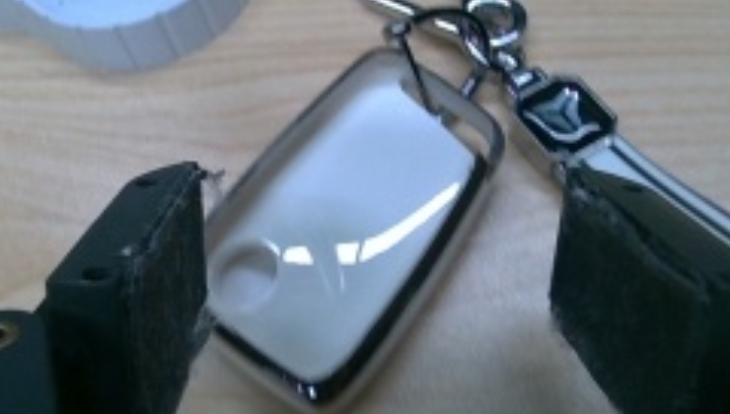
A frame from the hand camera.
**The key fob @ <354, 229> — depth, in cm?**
11.9 cm

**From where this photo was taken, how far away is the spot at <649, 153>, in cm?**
13.7 cm

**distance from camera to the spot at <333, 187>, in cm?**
12.4 cm

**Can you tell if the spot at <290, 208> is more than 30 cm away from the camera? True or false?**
false

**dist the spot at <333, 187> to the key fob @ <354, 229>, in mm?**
10 mm

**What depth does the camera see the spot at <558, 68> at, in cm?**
14.8 cm

